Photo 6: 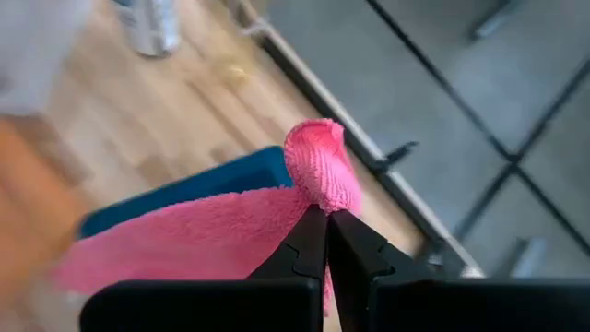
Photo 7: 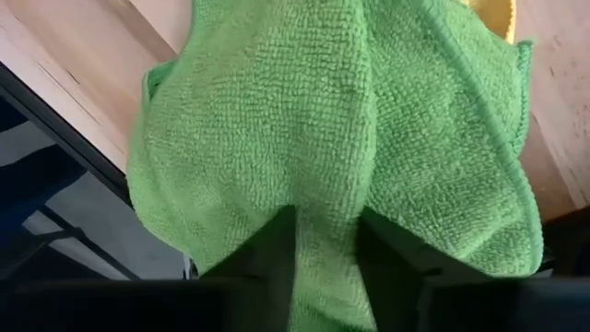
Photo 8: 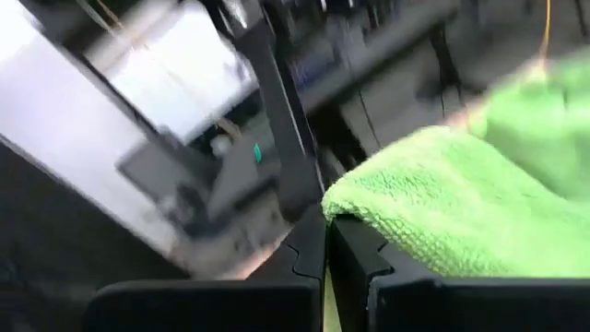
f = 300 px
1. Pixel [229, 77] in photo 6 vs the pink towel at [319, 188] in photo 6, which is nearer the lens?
pink towel at [319, 188] in photo 6
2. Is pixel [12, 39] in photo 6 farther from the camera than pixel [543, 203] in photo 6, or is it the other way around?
pixel [543, 203] in photo 6
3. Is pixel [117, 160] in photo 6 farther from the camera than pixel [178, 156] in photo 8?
Nope
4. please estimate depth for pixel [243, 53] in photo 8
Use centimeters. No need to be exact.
41
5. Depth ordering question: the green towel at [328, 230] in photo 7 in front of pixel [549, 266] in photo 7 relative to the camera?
Yep
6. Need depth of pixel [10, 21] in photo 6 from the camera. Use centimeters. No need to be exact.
42
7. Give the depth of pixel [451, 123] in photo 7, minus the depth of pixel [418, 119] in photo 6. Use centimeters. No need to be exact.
-168
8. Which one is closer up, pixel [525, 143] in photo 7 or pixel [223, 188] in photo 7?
pixel [223, 188] in photo 7
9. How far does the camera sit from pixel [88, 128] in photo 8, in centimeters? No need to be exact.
267
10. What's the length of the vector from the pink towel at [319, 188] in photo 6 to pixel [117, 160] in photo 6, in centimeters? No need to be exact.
40
